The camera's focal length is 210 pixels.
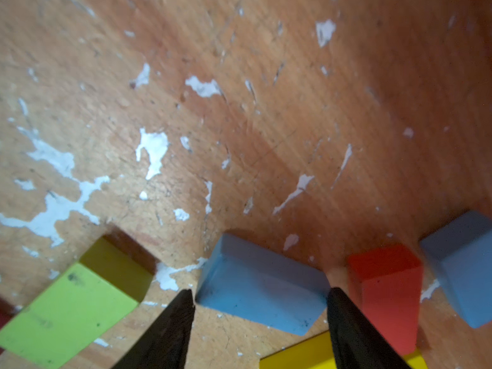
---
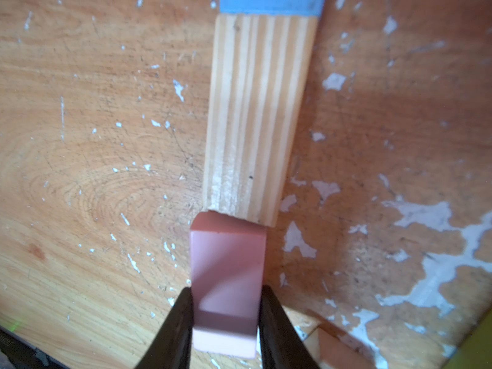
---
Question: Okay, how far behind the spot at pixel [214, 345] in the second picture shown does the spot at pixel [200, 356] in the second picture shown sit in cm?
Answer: ~3.6 cm

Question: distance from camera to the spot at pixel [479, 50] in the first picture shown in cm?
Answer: ~7.1 cm

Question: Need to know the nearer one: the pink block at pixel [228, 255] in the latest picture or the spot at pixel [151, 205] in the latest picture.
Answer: The pink block at pixel [228, 255] in the latest picture

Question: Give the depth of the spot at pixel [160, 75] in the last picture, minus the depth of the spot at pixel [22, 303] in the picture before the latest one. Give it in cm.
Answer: -3.1 cm

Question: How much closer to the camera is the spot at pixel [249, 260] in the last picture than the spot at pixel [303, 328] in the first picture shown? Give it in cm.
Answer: 2.2 cm

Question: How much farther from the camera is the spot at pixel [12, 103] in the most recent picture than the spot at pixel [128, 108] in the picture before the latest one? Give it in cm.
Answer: 2.7 cm

